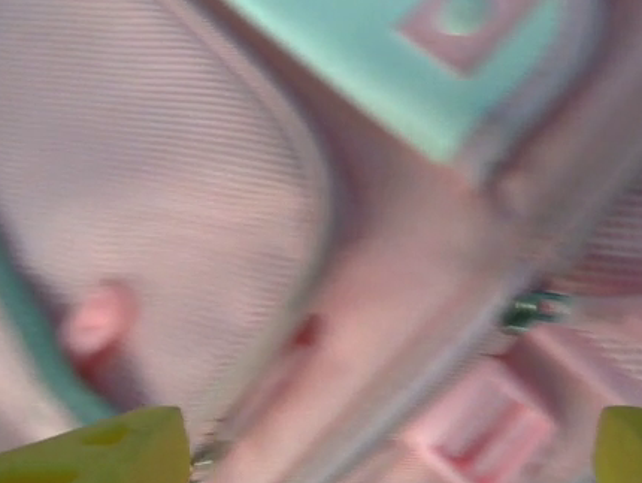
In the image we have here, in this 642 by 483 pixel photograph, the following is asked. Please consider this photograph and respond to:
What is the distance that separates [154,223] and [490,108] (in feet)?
0.303

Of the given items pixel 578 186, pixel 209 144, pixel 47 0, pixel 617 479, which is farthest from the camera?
pixel 47 0

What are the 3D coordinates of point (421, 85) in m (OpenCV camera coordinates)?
(0.024, -0.037, 0.138)

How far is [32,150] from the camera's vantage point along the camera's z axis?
0.591 ft

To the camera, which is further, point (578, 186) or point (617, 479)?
point (578, 186)

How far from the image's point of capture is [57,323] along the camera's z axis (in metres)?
0.170

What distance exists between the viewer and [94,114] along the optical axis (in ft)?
0.560

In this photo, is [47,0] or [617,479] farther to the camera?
[47,0]

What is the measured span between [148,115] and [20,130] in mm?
48

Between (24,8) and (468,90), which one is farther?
(24,8)

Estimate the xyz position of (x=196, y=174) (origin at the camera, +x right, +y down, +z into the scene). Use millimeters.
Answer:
(-32, -18, 157)

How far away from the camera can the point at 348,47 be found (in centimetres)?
14.6

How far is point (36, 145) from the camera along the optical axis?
0.588 feet

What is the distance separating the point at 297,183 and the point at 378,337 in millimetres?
44

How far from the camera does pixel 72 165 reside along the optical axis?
173 millimetres

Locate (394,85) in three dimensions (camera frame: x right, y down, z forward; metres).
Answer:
(0.018, -0.038, 0.140)

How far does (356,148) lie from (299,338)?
0.165 ft

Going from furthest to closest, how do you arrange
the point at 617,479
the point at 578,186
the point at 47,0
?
the point at 47,0 → the point at 578,186 → the point at 617,479

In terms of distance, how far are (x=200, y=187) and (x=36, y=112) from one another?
63mm

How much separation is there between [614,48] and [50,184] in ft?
0.514

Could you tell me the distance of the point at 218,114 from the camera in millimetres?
155

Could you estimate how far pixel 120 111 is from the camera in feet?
0.548

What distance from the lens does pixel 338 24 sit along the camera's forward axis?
149 mm
